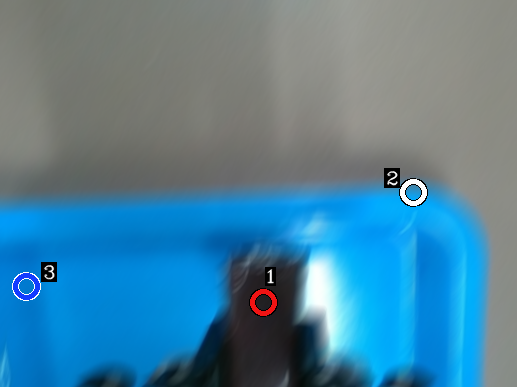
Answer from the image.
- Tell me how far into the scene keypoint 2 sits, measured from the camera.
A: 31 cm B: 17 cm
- B
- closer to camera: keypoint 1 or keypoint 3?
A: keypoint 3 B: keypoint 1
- B
